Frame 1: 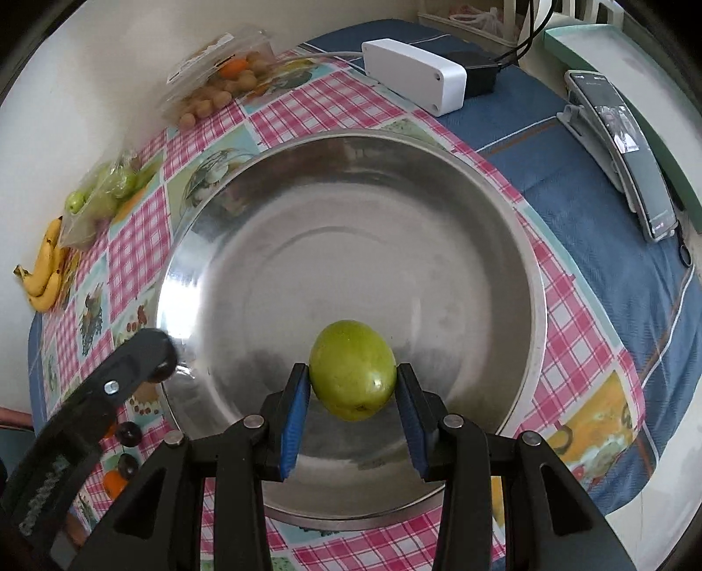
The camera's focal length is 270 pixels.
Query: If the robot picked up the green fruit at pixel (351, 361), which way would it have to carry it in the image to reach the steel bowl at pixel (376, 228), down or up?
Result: up
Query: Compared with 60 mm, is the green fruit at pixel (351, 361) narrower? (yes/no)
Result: yes
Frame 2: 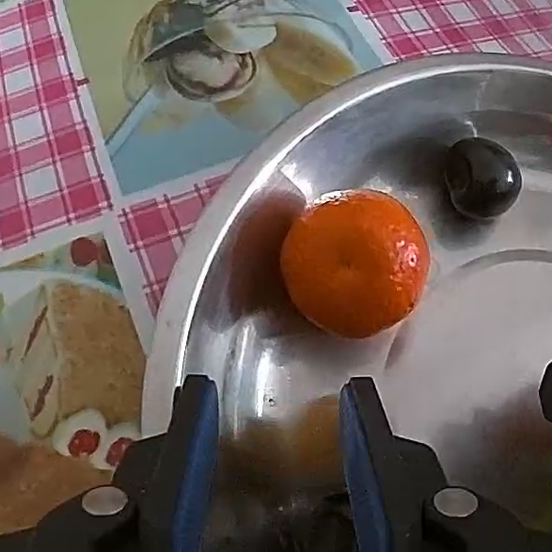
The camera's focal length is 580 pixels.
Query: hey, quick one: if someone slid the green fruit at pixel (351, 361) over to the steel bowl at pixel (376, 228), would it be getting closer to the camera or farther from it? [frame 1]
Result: farther
